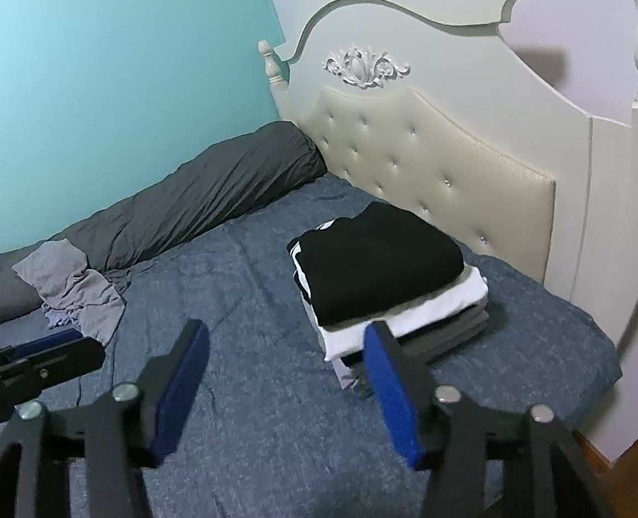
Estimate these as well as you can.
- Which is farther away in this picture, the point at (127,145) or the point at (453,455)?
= point at (127,145)
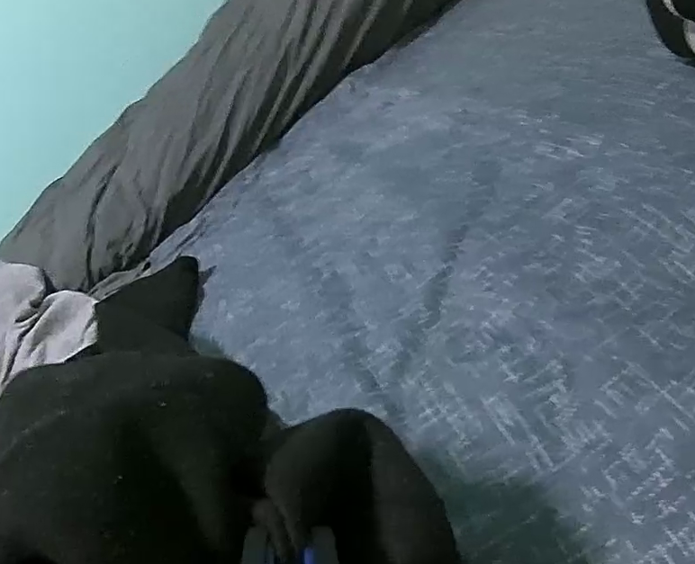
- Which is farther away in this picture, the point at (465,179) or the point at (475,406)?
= point at (465,179)
